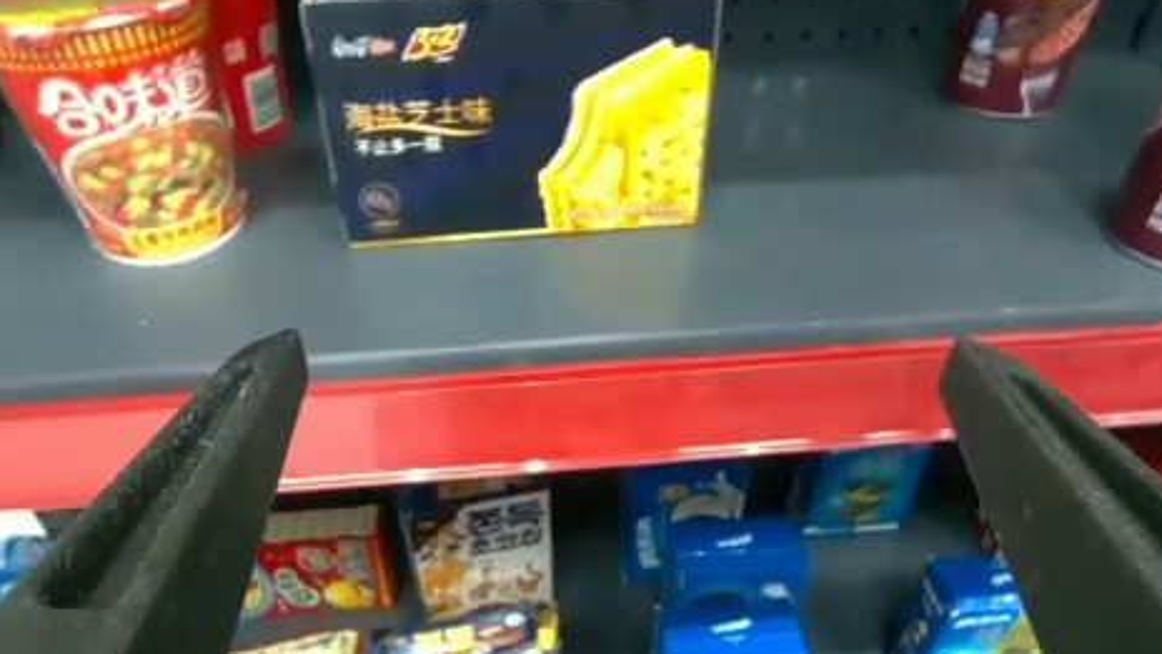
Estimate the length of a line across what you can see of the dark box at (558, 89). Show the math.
Actual span: about 15.8 cm
Opposite edges: (319, 105), (714, 79)
Span in the image = sqrt((714 - 319)^2 + (105 - 79)^2) = 396 px
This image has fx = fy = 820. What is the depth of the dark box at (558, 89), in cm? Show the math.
Distance = focal length * actual span / span in the image = 820 * 15.8 / 396 = 32.7 cm
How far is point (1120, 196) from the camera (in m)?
0.36
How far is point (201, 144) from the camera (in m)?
0.33
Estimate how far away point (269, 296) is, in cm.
33.5
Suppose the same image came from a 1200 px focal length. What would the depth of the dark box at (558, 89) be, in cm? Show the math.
Distance = focal length * actual span / span in the image = 1200 * 15.8 / 396 = 47.9 cm
